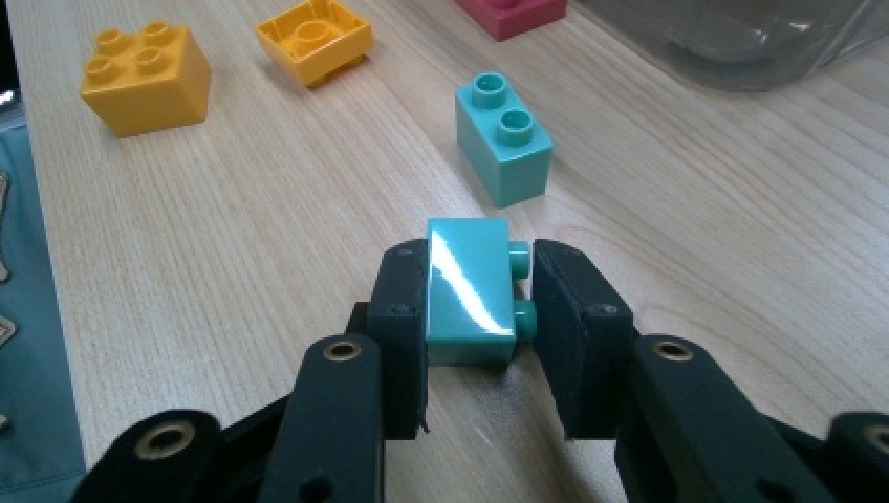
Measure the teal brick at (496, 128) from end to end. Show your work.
Physical size ≈ 3.5 cm
Endpoints: (471, 84), (535, 194)
Apparent size = √((535 − 471)² + (194 − 84)²) = 127 px
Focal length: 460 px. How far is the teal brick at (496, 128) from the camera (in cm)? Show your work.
Distance = focal length × physical size / apparent size = 460 × 3.5 / 127 = 12.7 cm
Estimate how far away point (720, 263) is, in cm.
11.6
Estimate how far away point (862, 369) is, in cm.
10.0
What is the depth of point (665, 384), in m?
0.06
